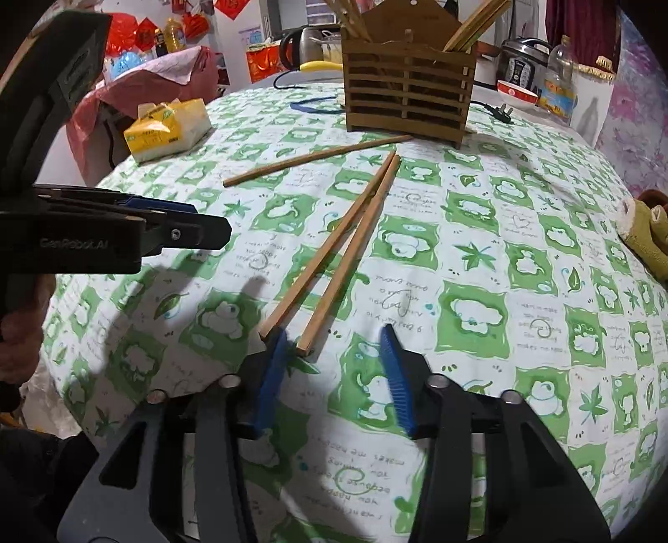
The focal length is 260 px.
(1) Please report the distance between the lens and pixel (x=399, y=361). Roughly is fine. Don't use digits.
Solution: nine centimetres
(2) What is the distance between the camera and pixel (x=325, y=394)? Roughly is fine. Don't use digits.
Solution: eleven centimetres
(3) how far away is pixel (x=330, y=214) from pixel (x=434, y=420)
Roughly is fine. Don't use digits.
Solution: fifteen centimetres
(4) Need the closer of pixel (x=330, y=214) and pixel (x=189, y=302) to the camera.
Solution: pixel (x=189, y=302)
